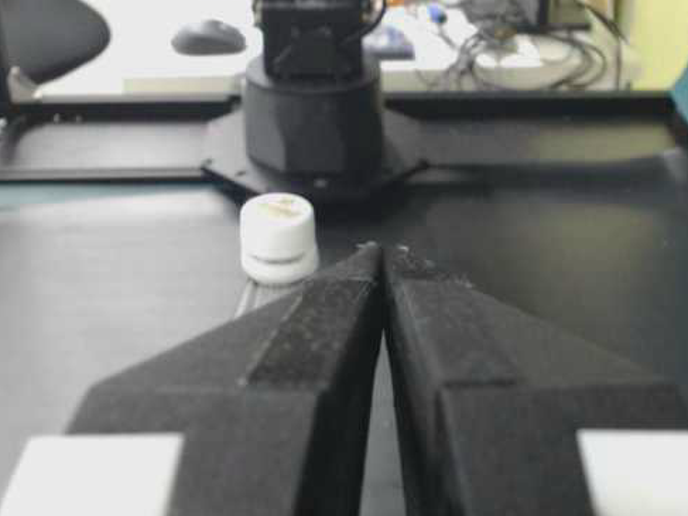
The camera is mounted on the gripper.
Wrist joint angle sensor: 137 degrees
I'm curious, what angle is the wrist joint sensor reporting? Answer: The wrist joint sensor reports 137 degrees.
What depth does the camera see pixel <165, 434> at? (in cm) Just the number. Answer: 8.1
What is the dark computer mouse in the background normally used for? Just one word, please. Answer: Pointing
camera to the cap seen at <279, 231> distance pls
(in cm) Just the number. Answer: 37.9
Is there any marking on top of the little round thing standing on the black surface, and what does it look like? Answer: A faint yellowish-gold marking
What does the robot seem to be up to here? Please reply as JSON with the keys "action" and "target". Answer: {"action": "reaching to pick up", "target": "small white cylindrical object"}
